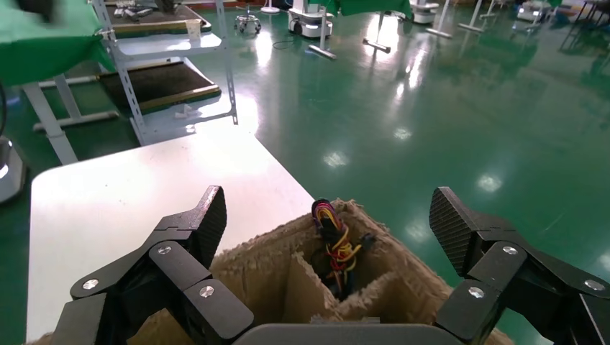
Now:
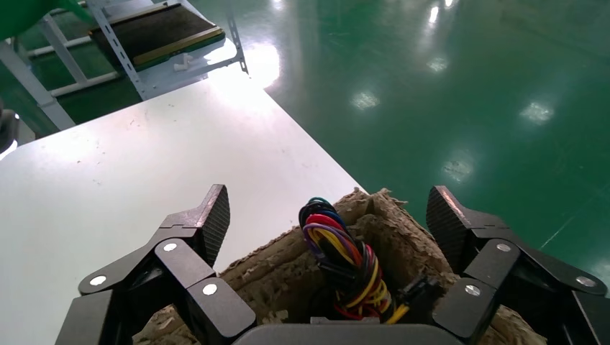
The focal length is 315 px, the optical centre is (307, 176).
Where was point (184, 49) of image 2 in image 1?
[185, 101]
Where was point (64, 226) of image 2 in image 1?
[94, 234]
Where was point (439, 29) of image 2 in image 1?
[404, 105]
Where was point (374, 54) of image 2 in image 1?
[347, 121]
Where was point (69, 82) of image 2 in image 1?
[63, 116]
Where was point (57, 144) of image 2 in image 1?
[84, 169]
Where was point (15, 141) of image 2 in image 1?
[6, 166]
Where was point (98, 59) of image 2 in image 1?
[93, 98]
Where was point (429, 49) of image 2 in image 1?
[395, 120]
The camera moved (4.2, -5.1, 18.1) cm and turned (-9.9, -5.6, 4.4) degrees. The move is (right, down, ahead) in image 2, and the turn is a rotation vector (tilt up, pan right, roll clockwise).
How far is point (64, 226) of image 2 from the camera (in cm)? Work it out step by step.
Same point in image 1: (94, 234)
Lens distortion: small
With the camera's turn undone = (94, 234) rotated by (9.9, 5.6, -4.4) degrees = (142, 191)
Disparity in x = 142 − 64 = 78 px
Pixels from centre = 142 − 307 = -165 px
Depth = (focal length × move right − pixels from centre × move ahead) ÷ disparity = (315 × 4.2 − (-165) × 18.1) ÷ 78 = (1323 − (-2986.5)) ÷ 78 = 4309.5 ÷ 78 = 55.2 cm
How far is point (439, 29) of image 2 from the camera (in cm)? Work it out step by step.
Same point in image 1: (404, 105)
Lens distortion: small
With the camera's turn undone = (404, 105) rotated by (9.9, 5.6, -4.4) degrees = (437, 32)
Disparity in y = 32 − 29 = 3 px, too small to triangulate
Depth ≈ 234.2 cm
